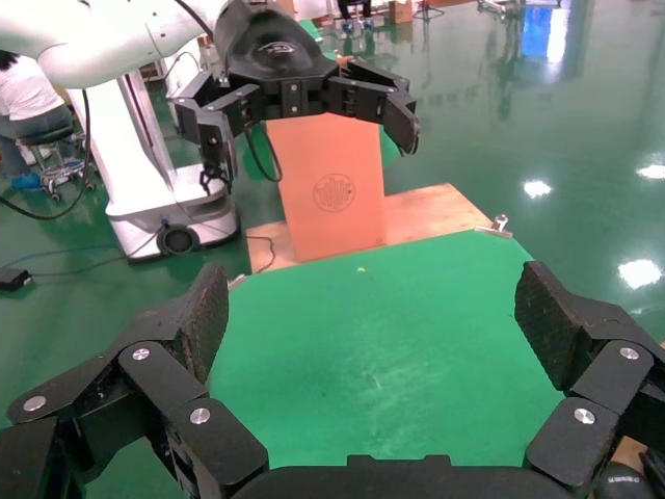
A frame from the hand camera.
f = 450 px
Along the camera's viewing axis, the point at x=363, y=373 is 639 mm out.
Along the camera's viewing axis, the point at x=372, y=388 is 617 mm out.
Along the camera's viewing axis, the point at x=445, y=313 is 730 mm out.
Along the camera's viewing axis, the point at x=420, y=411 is 581 mm out.
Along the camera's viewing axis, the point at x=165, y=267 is 1942 mm out.
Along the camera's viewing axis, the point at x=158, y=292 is 1812 mm out.
